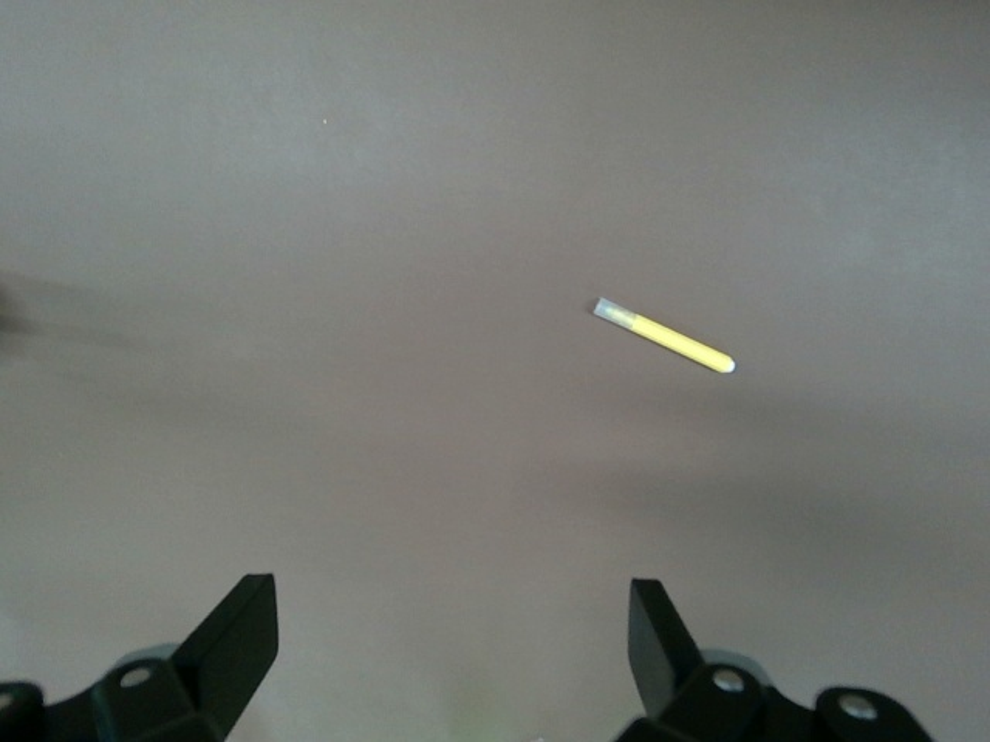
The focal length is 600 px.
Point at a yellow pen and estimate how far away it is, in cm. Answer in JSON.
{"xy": [665, 337], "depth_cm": 53.0}
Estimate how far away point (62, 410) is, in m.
0.59
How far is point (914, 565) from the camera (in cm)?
56.6
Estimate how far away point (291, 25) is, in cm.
49.3
